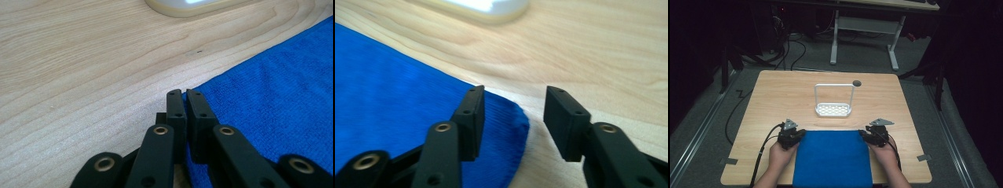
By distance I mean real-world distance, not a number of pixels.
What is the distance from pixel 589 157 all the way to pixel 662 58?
0.429 feet

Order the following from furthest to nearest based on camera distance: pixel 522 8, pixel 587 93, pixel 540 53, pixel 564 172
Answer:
pixel 522 8 → pixel 540 53 → pixel 587 93 → pixel 564 172

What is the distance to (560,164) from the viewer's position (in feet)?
0.344

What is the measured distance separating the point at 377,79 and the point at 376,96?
18mm

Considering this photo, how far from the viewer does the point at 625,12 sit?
6.62 inches

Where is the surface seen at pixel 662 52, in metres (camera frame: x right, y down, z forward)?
(0.133, -0.034, 0.140)

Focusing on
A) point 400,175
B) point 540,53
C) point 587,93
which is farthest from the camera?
point 540,53

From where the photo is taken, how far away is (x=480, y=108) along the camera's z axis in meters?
0.087

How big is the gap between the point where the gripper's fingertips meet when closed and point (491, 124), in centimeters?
2.2

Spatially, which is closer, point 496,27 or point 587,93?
point 587,93

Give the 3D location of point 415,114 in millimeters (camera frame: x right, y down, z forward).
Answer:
(-64, 16, 127)

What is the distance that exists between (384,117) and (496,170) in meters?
0.094

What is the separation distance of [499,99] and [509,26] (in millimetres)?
83

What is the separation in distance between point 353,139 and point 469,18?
0.479ft

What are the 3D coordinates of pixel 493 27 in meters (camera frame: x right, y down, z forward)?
(-0.008, -0.066, 0.170)

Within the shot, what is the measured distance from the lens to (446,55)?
0.514ft

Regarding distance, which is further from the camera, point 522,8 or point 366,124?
point 522,8

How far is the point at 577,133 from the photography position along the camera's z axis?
0.072m

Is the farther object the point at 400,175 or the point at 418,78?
the point at 418,78

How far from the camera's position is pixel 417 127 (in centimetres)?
12.2

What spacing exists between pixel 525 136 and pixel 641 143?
0.073 meters

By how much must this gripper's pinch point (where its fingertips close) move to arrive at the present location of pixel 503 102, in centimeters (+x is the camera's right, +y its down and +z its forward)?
(-0.7, 0.0, 1.3)

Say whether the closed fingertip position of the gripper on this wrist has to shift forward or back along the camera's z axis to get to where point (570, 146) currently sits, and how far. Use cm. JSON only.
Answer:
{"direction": "back", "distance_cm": 3.8}

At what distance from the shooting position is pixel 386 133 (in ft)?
0.400

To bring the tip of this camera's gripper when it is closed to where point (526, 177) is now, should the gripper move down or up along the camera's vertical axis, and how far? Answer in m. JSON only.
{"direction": "down", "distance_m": 0.045}

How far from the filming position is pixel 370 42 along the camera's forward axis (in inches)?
6.78

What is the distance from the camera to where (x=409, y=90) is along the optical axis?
138 mm
